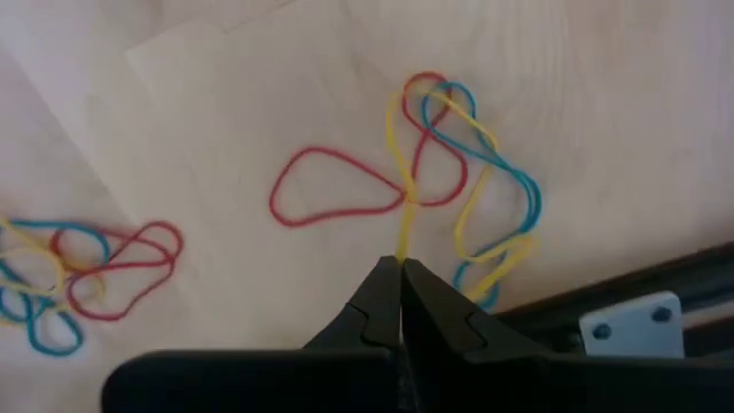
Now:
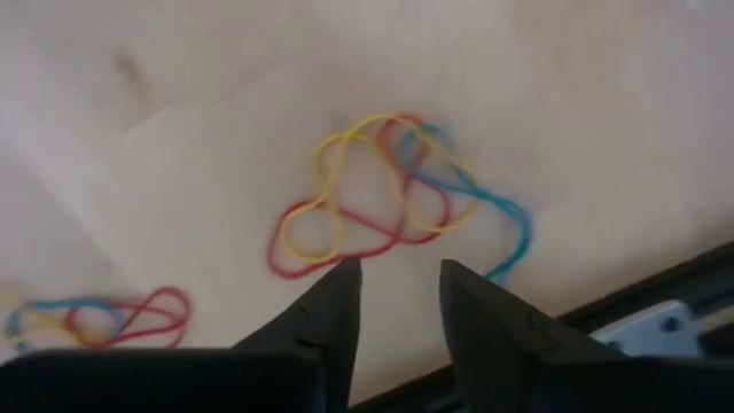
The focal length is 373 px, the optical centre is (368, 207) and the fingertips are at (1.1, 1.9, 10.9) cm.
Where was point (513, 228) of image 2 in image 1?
[523, 201]
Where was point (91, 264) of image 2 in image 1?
[84, 190]
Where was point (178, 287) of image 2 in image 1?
[170, 222]
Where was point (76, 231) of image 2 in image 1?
[69, 150]
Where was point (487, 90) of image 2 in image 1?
[521, 55]
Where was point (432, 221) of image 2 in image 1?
[445, 185]
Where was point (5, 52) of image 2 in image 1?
out of view
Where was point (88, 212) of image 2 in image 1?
[85, 132]
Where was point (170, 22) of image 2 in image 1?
out of view
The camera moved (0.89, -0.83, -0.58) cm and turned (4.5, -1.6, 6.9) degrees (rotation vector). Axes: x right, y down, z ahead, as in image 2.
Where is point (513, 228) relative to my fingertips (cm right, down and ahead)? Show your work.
Match in image 1: (523, 201)
Lens distortion: small
Corrected for the turn = (523, 201) rotated by (-4.5, 1.6, -6.9) degrees = (535, 211)
Disparity in x = 535 - 513 = 22 px
Pixels from centre = 535 - 368 = 167 px
Depth = (focal length · move right - pixels from centre · move ahead) / disparity = (373 · 0.89 - 167 · (-0.58)) / 22 = (331.97 - (-96.86)) / 22 = 428.83 / 22 = 19.5 cm
Right of the camera = (x - centre x) · depth / focal length = (513 - 368) · 19.5 / 373 = 7.6 cm
Down from the camera = (y - centre y) · depth / focal length = (228 - 207) · 19.5 / 373 = 1.1 cm
Offset = (right, down, depth) - fingertips = (7.6, 1.1, 19.5) - (1.1, 1.9, 10.9) = (6.5, -0.8, 8.6) cm
Between the fingers? no
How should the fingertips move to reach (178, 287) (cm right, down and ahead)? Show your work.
Match in image 1: (170, 222)
Lens distortion: small
Corrected for the turn = (170, 222) rotated by (-4.5, 1.6, -6.9) degrees = (186, 274)
Disparity in y = 274 - 287 = -13 px
Pixels from centre = 274 - 207 = 67 px
Depth = (focal length · move down - pixels from centre · move ahead) / disparity = (373 · (-0.83) - 67 · (-0.58)) / (-13) = (-309.59 - (-38.86)) / (-13) = -270.73 / (-13) = 20.8 cm
Right of the camera = (x - centre x) · depth / focal length = (178 - 368) · 20.8 / 373 = -10.6 cm
Down from the camera = (y - centre y) · depth / focal length = (287 - 207) · 20.8 / 373 = 4.5 cm
Offset = (right, down, depth) - fingertips = (-10.6, 4.5, 20.8) - (1.1, 1.9, 10.9) = (-11.7, 2.6, 9.9) cm
Between the fingers? no
